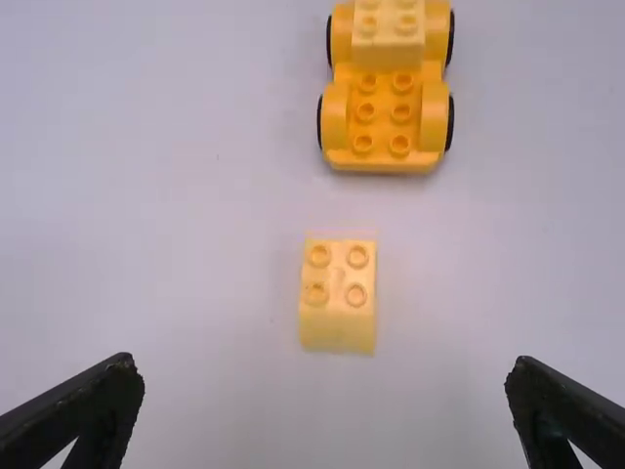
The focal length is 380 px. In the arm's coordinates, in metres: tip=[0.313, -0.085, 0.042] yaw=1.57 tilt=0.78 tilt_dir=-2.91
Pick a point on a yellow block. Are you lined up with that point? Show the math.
Yellow block: at (337, 310)
Where the gripper would land, going straight down: (362, 366)
Offset right in the image ≈ -0.007 m
Offset up in the image ≈ 0.022 m
Image right, in the arm's axes = (cos(yaw), sin(yaw)) = (cos(1.57), sin(1.57)) = (0.001, 1.000)
Image up, in the arm's axes = (-sin(yaw), cos(yaw)) = (-1.000, 0.001)
Move = offset right × image right + offset up × image up = -0.007 × (0.001, 1.000) + 0.022 × (-1.000, 0.001) = (-0.022, -0.007) m
Target = tip + move = (0.313, -0.085) + (-0.022, -0.007) = (0.291, -0.092) m
Length of the move = √((-0.022)² + (-0.007)²) = 0.023 m
Lined up (within 0.02 m)? 0.023 ≥ 0.02, so no
